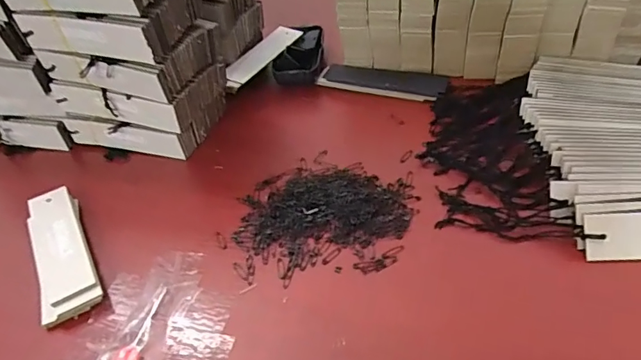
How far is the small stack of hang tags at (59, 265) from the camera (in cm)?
38.0
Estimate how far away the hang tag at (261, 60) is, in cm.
54.2
